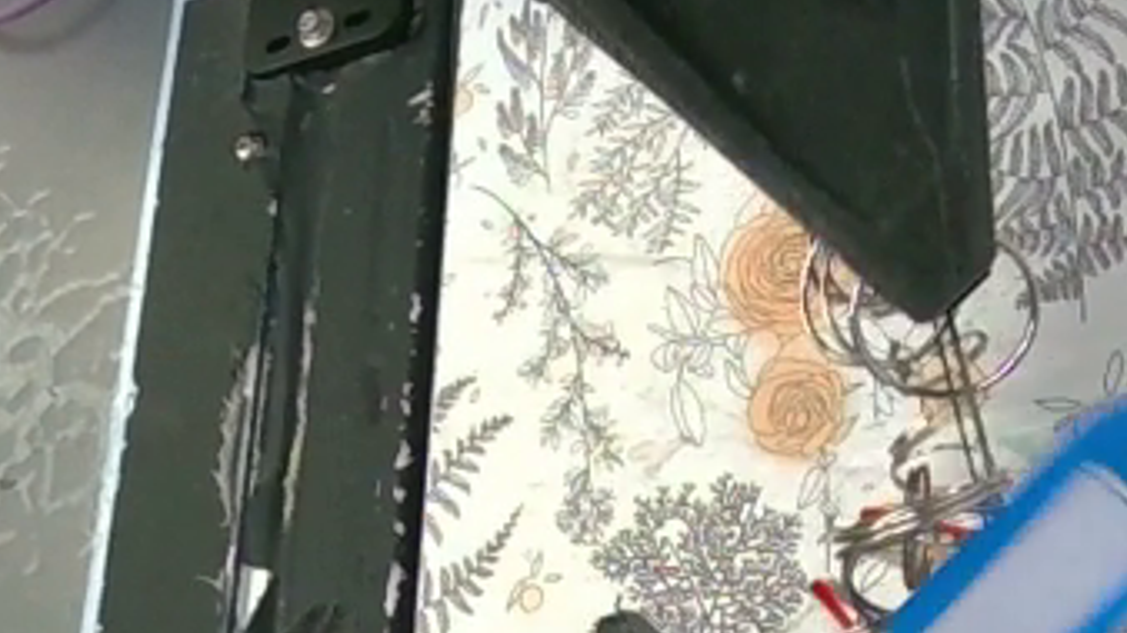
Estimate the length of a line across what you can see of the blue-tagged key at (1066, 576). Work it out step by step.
True span ~ 1.7 cm
Edge pixels: (1000, 510), (1116, 625)
Apparent span = sqrt((1116 - 1000)**2 + (625 - 510)**2) = 163 px
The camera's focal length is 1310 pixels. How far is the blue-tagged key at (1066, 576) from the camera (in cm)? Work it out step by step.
Distance = focal length * true span / apparent span = 1310 * 1.7 / 163 = 13.7 cm
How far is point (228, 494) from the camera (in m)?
0.432
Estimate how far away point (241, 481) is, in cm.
43.3
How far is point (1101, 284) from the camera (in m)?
0.316
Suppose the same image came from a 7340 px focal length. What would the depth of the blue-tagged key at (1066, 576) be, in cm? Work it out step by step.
Distance = focal length * true span / apparent span = 7340 * 1.7 / 163 = 76.6 cm
